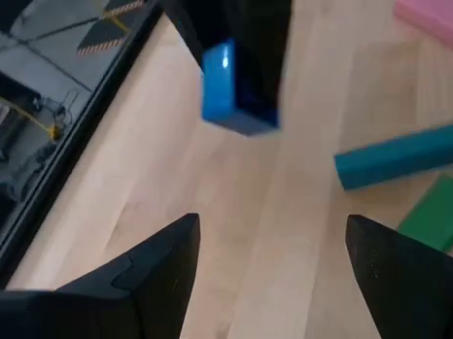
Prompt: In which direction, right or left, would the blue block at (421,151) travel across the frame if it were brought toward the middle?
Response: left

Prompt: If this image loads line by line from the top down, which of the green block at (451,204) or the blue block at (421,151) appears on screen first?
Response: the blue block

